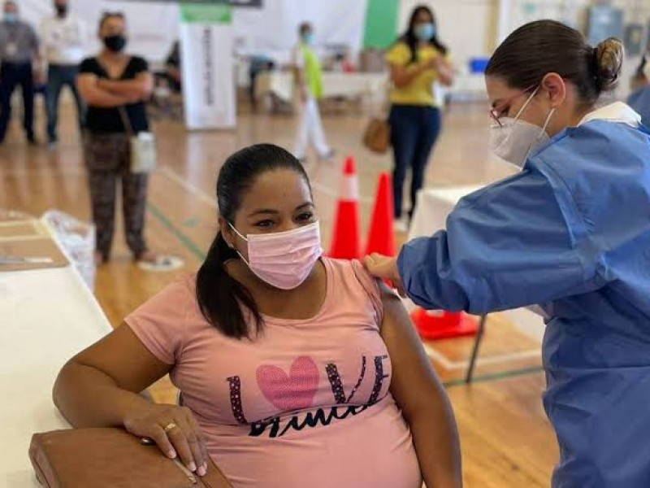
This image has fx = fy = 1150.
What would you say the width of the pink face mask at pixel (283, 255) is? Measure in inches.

6 inches

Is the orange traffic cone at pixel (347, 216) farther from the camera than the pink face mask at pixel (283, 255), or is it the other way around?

the orange traffic cone

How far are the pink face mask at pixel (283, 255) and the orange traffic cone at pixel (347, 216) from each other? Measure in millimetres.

2366 millimetres

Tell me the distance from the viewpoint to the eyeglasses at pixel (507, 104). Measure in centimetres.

210 centimetres

